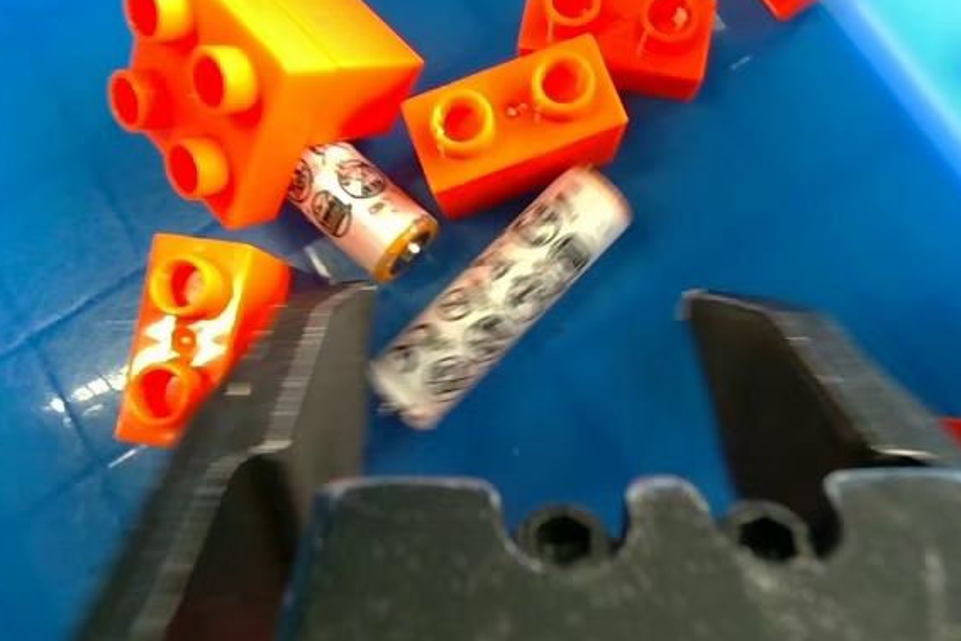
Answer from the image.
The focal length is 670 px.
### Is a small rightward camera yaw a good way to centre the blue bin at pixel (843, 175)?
Yes.

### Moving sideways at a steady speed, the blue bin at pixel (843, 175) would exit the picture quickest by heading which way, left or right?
Right.

